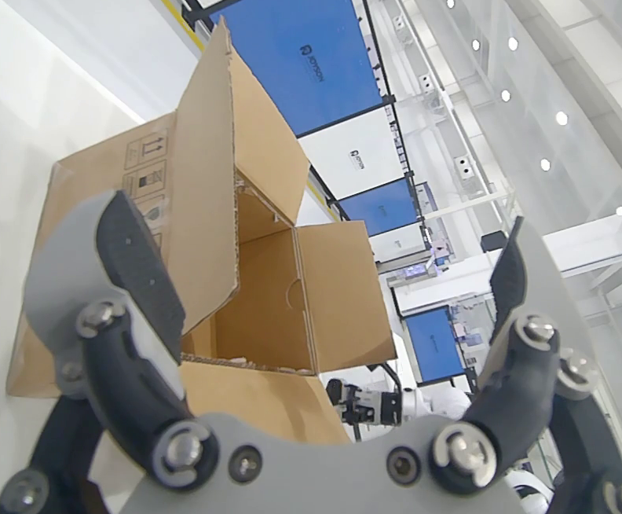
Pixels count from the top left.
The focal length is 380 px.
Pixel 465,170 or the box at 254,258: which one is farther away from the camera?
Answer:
pixel 465,170
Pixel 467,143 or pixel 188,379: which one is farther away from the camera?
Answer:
pixel 467,143
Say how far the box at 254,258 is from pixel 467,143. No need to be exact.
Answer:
7.0 meters
